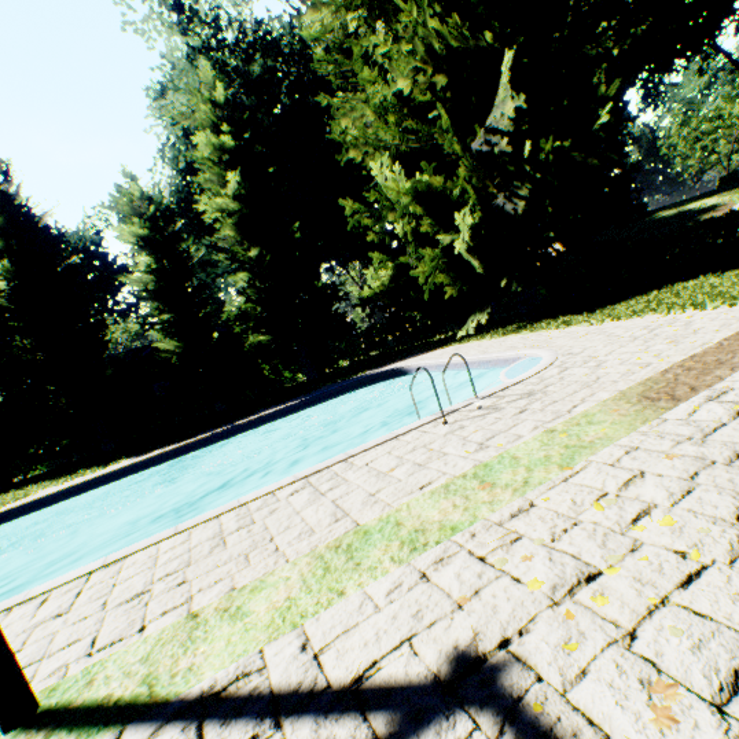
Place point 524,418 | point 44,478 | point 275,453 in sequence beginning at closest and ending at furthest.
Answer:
point 524,418, point 275,453, point 44,478

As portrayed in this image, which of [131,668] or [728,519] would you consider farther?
[131,668]

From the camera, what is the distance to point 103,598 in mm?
4521

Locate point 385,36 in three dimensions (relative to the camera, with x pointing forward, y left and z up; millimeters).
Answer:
(16298, -645, 11796)

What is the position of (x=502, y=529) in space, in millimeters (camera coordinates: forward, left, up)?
(3238, -1022, -1230)

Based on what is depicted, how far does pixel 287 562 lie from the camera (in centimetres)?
392

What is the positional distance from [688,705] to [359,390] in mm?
15837

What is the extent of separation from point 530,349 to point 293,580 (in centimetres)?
887

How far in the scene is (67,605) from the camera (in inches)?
183

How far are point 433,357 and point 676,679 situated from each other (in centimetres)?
1495

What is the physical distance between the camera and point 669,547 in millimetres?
2430

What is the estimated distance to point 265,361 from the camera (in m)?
24.2

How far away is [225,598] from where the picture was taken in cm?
367

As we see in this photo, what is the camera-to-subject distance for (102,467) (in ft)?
51.6

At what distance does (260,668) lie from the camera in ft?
8.67

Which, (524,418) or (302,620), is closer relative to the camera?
(302,620)

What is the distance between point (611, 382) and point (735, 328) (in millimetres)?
2548

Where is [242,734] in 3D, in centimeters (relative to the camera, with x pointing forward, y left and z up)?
(219, 64, -187)

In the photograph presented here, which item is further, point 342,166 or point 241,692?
point 342,166

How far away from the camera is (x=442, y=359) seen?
14727 mm

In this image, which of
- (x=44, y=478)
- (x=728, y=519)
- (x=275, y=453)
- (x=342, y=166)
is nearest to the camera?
(x=728, y=519)

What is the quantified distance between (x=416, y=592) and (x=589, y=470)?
6.29ft

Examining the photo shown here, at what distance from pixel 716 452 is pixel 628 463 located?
2.06 ft
